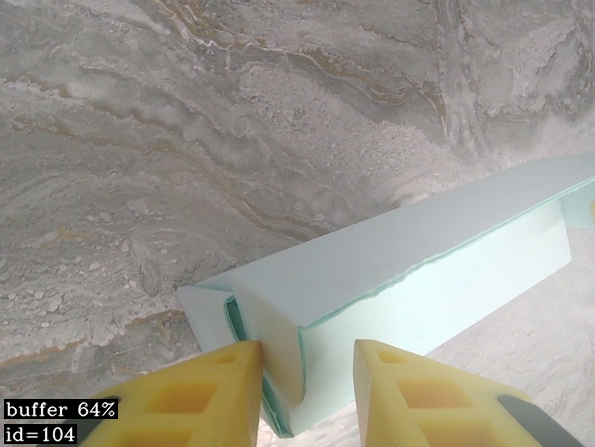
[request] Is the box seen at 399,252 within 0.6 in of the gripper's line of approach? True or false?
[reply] False
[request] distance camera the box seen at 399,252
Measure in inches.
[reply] Approximately 4.4 in
